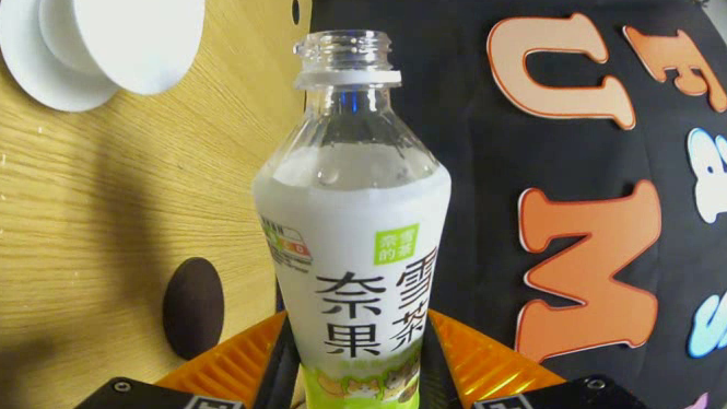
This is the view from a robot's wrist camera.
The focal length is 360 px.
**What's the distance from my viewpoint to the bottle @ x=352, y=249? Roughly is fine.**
8 centimetres.

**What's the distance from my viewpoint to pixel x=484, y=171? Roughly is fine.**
53 centimetres.

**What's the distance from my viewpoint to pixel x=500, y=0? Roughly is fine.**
50 centimetres.

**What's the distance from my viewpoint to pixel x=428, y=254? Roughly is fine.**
9 centimetres.

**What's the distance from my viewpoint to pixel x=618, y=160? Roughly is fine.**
48 centimetres.

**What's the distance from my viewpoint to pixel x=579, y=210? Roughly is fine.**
50 centimetres.

